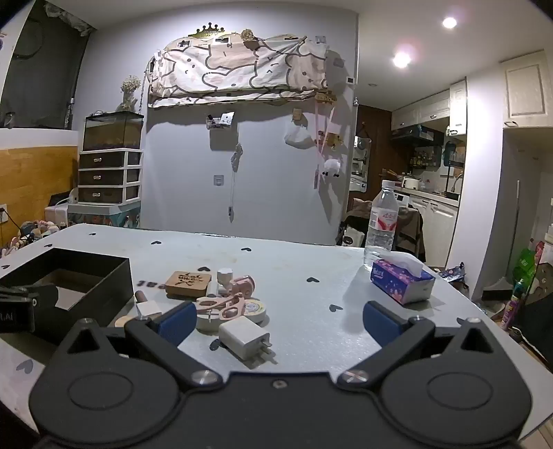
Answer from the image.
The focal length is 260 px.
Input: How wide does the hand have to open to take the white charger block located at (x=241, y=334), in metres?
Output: Roughly 0.061 m.
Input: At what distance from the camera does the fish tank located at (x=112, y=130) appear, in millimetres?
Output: Roughly 1025 mm.
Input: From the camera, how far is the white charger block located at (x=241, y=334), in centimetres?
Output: Roughly 29.6 cm.
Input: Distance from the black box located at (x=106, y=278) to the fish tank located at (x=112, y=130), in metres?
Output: Roughly 1.148 m.
